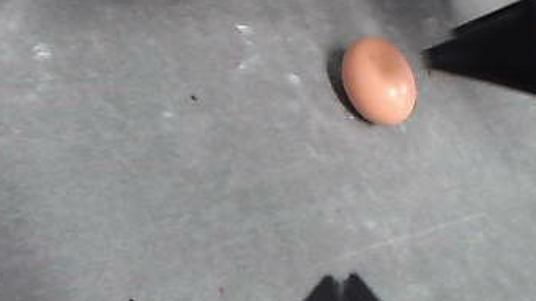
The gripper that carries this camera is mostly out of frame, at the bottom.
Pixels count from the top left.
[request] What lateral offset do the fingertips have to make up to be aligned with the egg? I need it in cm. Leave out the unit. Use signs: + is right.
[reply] 2.2
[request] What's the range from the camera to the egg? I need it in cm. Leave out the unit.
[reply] 45.6
